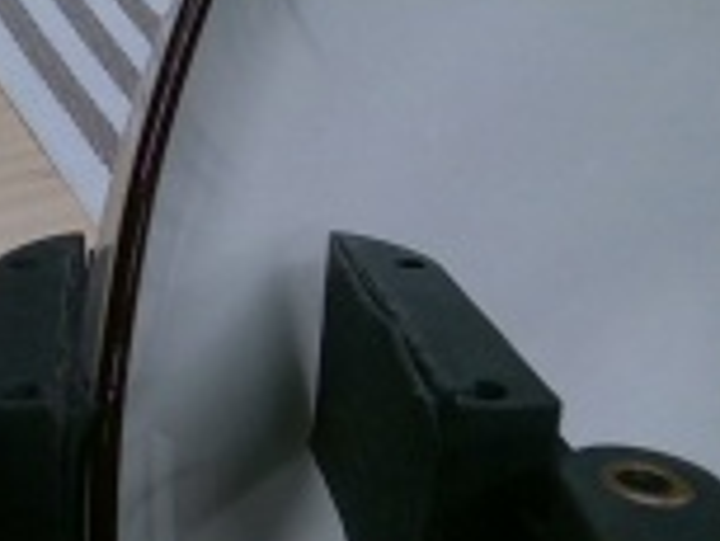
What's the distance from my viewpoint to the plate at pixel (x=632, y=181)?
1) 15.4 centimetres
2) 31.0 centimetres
1
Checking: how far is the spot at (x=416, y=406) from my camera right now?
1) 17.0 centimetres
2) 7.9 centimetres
2
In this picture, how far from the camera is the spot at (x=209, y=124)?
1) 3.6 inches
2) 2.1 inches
1
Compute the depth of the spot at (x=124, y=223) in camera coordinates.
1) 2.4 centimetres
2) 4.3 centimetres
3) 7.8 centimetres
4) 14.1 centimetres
3
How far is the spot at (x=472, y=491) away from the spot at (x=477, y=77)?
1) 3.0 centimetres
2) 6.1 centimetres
2
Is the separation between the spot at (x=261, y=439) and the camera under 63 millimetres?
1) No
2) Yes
1
